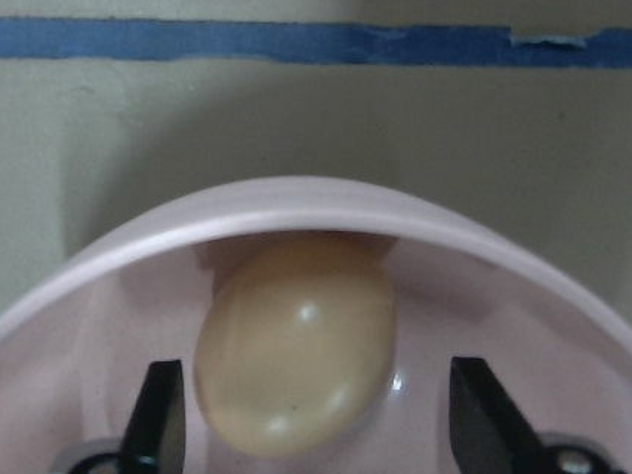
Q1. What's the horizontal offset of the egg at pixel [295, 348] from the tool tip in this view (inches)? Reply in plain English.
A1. Compared with the fingertips, the egg at pixel [295, 348] sits off to the side by 0.2 in left.

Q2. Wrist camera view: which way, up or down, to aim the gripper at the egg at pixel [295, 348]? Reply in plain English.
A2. To point straight at the egg at pixel [295, 348], the robot's hand shifts in its camera picture up.

